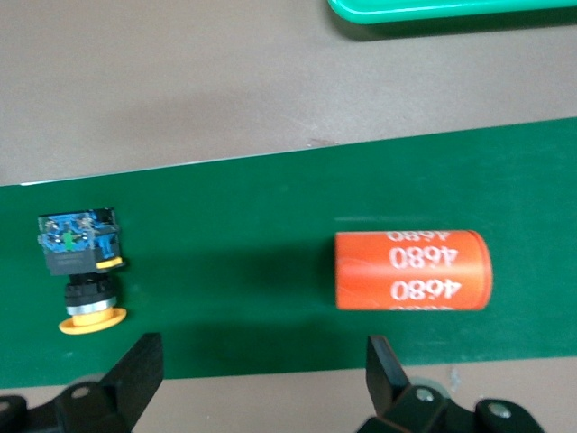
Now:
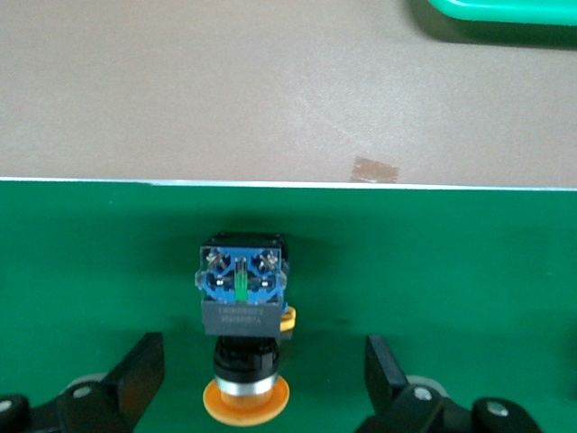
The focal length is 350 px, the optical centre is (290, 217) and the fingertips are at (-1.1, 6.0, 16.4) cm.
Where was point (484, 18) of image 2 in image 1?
[381, 20]
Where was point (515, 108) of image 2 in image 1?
[425, 84]
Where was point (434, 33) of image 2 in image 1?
[352, 36]
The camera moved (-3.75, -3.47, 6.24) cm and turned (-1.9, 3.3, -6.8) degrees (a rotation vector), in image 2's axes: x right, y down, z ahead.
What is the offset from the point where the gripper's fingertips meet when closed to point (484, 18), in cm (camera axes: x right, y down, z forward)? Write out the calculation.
In image 1: (381, 20)
Lens distortion: small
With the camera's turn undone = (381, 20) rotated by (1.9, -3.3, 6.8) degrees = (385, 19)
Disparity in x = 385 - 484 = -99 px
Pixels from centre = 385 - 290 = 95 px
Depth = (focal length × move right - pixels from centre × move ahead) / disparity = (350 × (-3.75) - 95 × 6.24) / (-99) = (-1312.5 - 592.8) / (-99) = -1905.3 / (-99) = 19.2 cm
Right of the camera ≈ 10.8 cm
Down from the camera ≈ -11.1 cm
Offset = (right, down, depth) - fingertips = (10.8, -11.1, 19.2) - (-1.1, 6.0, 16.4) = (11.9, -17.1, 2.8) cm
Between the fingers? no
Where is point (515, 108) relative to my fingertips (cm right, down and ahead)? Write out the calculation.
In image 1: (425, 84)
Lens distortion: small
With the camera's turn undone = (425, 84) rotated by (1.9, -3.3, 6.8) degrees = (419, 89)
Disparity in x = 419 - 515 = -96 px
Pixels from centre = 419 - 290 = 129 px
Depth = (focal length × move right - pixels from centre × move ahead) / disparity = (350 × (-3.75) - 129 × 6.24) / (-96) = (-1312.5 - 804.96) / (-96) = -2117.46 / (-96) = 22.1 cm
Right of the camera ≈ 14.4 cm
Down from the camera ≈ -7.0 cm
Offset = (right, down, depth) - fingertips = (14.4, -7.0, 22.1) - (-1.1, 6.0, 16.4) = (15.5, -13.0, 5.7) cm
Between the fingers? no
